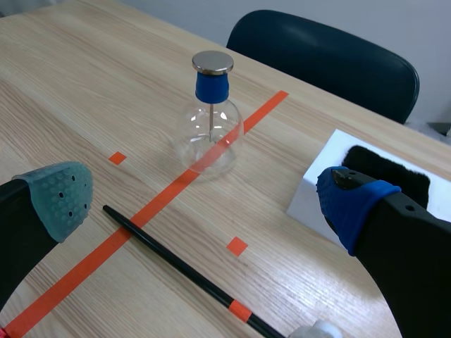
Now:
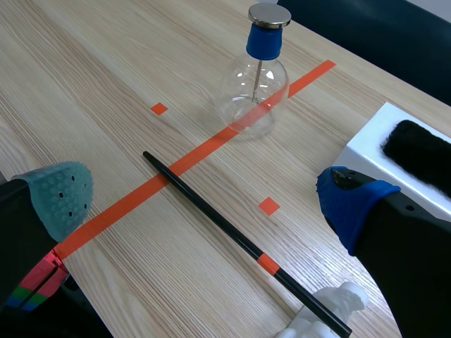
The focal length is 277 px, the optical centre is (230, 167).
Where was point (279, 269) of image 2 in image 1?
[251, 315]
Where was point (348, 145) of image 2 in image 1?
[305, 176]
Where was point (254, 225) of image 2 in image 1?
[224, 269]
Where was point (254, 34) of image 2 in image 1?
[201, 81]
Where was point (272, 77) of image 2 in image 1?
[225, 118]
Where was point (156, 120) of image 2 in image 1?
[115, 170]
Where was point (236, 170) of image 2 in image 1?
[200, 213]
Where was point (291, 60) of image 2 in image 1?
[245, 93]
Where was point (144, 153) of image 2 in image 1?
[104, 207]
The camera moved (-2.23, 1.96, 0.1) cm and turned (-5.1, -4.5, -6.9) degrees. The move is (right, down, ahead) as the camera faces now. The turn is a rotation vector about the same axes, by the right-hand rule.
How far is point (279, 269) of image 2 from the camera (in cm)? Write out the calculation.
In image 1: (251, 315)
Lens distortion: small
Without the rotation = (251, 315) rotated by (5.1, 4.5, 6.9) degrees = (256, 288)
Parallax in x = 256 - 279 = -23 px
Pixels from centre = 256 - 230 = 26 px
Depth = (focal length × move right - pixels from centre × move ahead) / parallax = (277 × (-2.23) - 26 × 0.1) / (-23) = (-617.71 - 2.6) / (-23) = -620.31 / (-23) = 27.0 cm
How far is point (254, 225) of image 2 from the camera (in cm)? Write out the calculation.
In image 1: (224, 269)
Lens distortion: small
Without the rotation = (224, 269) rotated by (5.1, 4.5, 6.9) degrees = (235, 242)
Parallax in x = 235 - 254 = -19 px
Pixels from centre = 235 - 230 = 5 px
Depth = (focal length × move right - pixels from centre × move ahead) / parallax = (277 × (-2.23) - 5 × 0.1) / (-19) = (-617.71 - 0.5) / (-19) = -618.21 / (-19) = 32.5 cm
